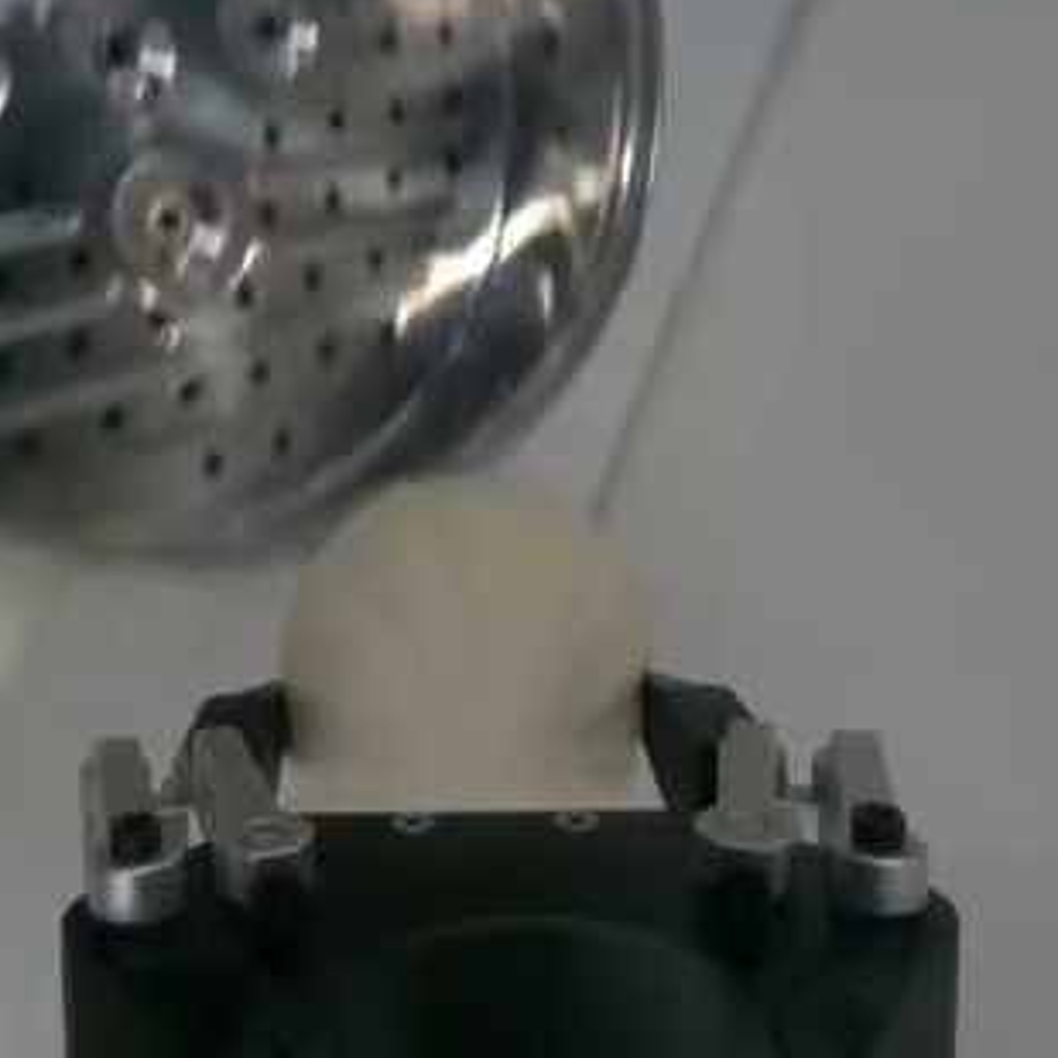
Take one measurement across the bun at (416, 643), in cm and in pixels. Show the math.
True size ≈ 7.6 cm
Opposite edges: (282, 643), (652, 643)
Apparent size = 652 − 282 = 370 px
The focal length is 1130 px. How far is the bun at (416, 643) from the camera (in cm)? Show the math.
Depth = focal length × true size ÷ apparent size = 1130 × 7.6 ÷ 370 = 23.2 cm
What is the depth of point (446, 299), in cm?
35.8
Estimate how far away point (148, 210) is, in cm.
33.6
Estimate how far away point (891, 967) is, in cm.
13.5
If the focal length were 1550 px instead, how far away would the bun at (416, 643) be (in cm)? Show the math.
Depth = focal length × true size ÷ apparent size = 1550 × 7.6 ÷ 370 = 31.8 cm
